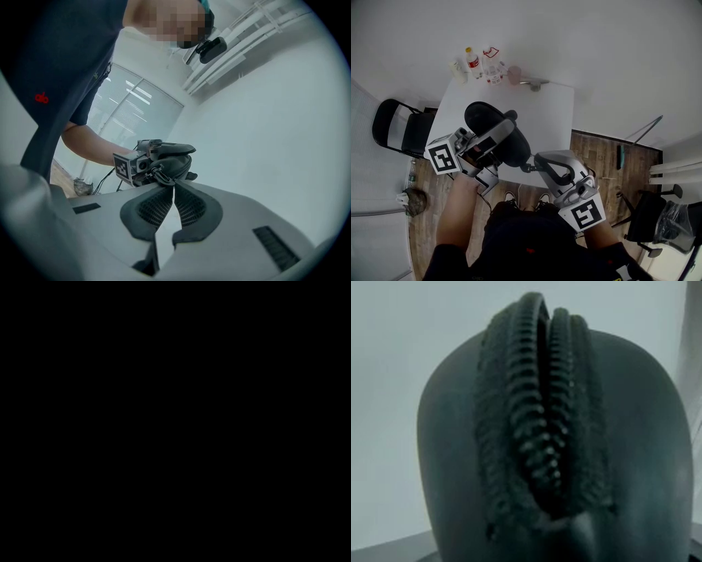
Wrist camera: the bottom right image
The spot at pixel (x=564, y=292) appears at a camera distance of 0.540 metres.
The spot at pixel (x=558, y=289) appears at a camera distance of 0.527 metres.
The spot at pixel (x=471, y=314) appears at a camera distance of 0.448 metres.
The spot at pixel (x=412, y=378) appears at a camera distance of 0.447 metres.
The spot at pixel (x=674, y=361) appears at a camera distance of 1.164 metres.
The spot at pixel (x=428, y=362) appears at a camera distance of 0.450 metres.
